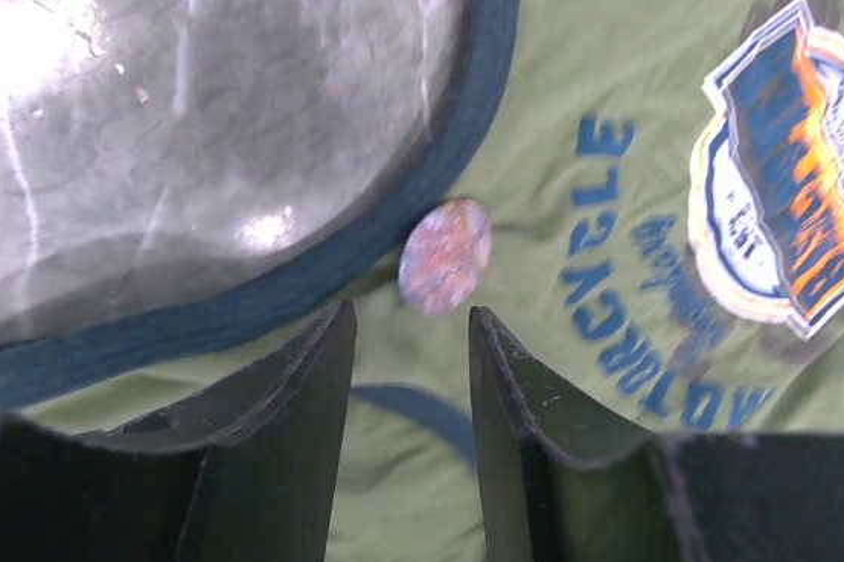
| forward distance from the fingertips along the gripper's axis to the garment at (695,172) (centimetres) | 11.1 |
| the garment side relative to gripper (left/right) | right |
